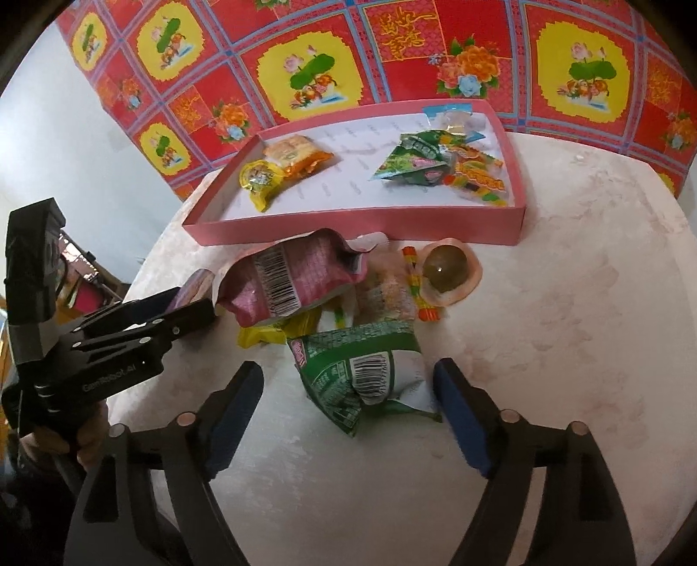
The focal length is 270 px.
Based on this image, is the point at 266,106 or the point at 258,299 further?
the point at 266,106

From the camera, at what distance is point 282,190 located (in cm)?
24.4

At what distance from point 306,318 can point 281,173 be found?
0.159 metres

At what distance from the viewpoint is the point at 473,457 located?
0.065 metres

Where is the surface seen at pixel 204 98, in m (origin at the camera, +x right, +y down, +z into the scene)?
(-0.191, -0.256, 0.246)

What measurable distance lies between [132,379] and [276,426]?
0.271ft

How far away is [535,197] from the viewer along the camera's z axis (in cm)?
15.5

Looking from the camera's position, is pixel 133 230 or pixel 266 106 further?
pixel 133 230

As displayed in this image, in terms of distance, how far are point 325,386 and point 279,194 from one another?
7.93 inches

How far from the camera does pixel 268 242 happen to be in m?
0.210

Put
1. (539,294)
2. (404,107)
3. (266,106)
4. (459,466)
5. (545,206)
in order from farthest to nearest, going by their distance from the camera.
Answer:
(266,106), (404,107), (545,206), (539,294), (459,466)

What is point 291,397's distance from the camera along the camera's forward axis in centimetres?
13.7

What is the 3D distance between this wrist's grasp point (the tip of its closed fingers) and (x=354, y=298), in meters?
0.033

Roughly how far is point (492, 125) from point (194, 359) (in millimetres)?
316

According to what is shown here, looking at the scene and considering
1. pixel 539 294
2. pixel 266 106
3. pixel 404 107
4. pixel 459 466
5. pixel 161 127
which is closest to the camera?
pixel 459 466

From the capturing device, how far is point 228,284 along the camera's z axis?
0.110 meters

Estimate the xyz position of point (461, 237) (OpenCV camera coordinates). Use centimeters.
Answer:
(6.8, -3.2, 15.0)

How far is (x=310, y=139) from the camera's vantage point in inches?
11.31

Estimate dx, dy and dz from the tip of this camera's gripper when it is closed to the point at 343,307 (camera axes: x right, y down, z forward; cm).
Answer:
(-0.4, -2.9, 0.8)

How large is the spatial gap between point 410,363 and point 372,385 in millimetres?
17

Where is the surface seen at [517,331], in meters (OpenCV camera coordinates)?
(0.086, 0.020, 0.117)

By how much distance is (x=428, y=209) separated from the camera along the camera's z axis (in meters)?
0.136

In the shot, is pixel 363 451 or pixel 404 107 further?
pixel 404 107

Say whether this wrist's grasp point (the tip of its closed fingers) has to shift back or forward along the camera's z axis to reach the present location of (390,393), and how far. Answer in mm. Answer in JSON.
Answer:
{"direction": "back", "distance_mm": 30}

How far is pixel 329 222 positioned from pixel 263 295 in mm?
74

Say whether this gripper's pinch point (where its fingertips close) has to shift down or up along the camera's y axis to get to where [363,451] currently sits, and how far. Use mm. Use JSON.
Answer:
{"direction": "down", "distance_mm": 40}

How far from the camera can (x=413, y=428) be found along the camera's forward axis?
111 millimetres
